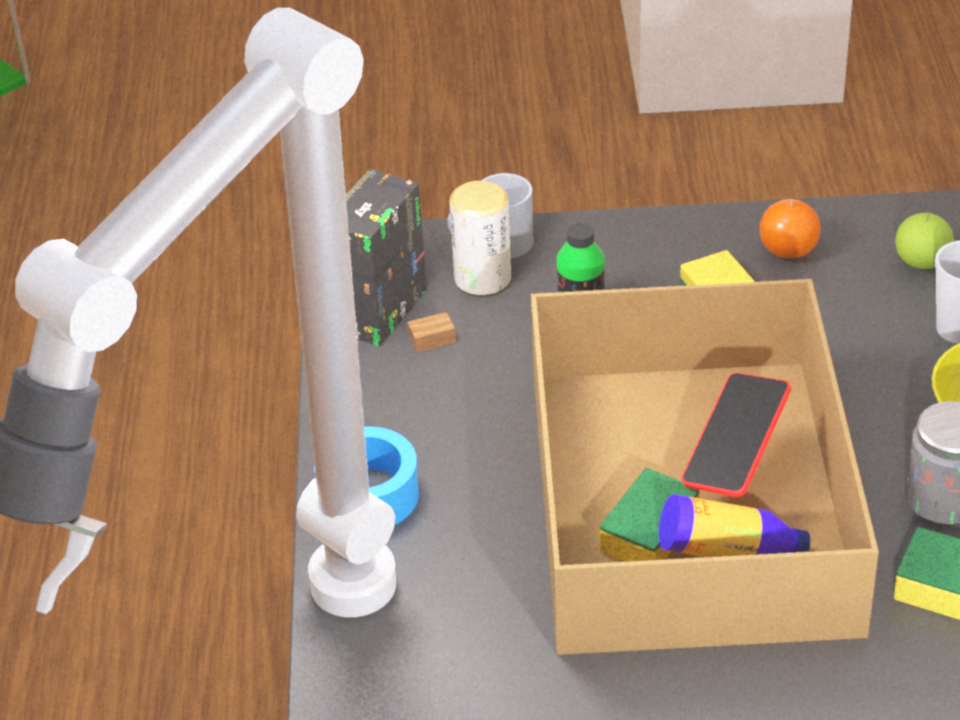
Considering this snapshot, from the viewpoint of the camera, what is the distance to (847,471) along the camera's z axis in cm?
206.1

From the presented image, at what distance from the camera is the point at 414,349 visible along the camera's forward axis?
2.369m

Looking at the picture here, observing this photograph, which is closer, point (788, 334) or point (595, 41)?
point (788, 334)

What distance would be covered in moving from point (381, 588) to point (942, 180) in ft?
6.149

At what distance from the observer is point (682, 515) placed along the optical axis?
2.035 meters

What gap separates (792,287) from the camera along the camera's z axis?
2.247m

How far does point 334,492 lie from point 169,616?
102.9 centimetres

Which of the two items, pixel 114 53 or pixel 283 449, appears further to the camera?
pixel 114 53

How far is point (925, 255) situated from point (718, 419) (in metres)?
0.400

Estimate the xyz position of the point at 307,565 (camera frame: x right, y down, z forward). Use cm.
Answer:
(-17.4, 20.8, 212.6)

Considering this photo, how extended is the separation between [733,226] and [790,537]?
1.812ft

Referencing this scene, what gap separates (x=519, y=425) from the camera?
226.8cm

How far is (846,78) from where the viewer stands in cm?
386.1

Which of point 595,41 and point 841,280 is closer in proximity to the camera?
point 841,280

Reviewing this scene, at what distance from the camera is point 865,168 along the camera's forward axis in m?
3.653

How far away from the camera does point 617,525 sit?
6.870ft

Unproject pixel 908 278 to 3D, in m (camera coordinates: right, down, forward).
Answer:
(0.495, -0.094, 2.428)
